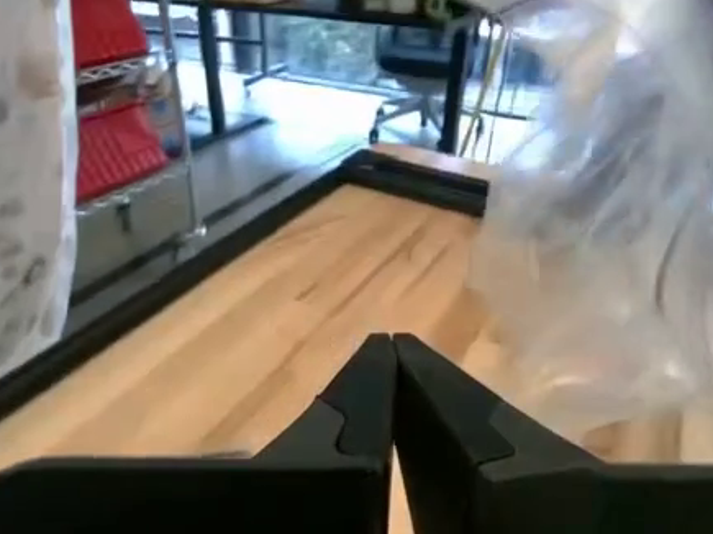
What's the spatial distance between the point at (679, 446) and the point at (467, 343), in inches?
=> 7 in
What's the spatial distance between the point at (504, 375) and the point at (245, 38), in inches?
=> 154 in
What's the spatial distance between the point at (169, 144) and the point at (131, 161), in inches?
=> 9 in
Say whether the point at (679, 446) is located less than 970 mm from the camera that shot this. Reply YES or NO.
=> YES
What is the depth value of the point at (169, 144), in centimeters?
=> 183 cm
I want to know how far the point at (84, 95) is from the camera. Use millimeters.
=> 1503 mm
